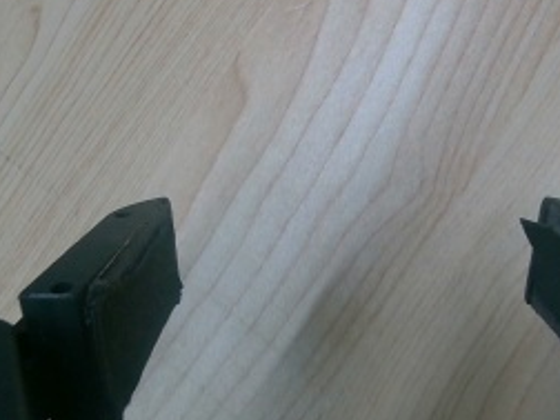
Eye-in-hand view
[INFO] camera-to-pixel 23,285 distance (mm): 166
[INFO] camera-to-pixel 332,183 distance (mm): 139
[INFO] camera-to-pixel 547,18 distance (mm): 131
